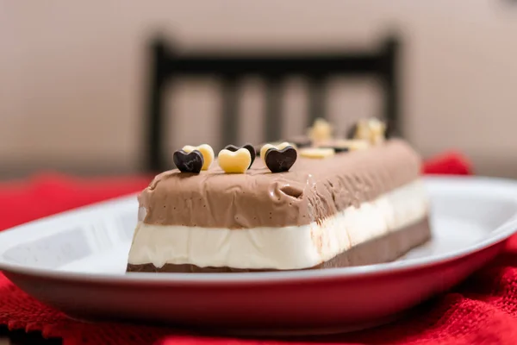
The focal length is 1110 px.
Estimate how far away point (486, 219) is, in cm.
80.8
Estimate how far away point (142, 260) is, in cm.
59.6
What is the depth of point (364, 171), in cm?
69.4
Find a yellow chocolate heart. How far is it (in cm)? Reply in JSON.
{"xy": [234, 160], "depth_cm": 59.0}
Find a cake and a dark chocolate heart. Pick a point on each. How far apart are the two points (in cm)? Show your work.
Cake: at (282, 209), depth: about 56.9 cm
Dark chocolate heart: at (246, 147), depth: about 60.7 cm
Gap in the image plane: about 3.7 cm
Depth gap = 60.7 - 56.9 = 3.8 cm
Total distance = sqrt(gap in the image plane^2 + depth gap^2) = sqrt(3.7^2 + 3.8^2) = 5.3 cm
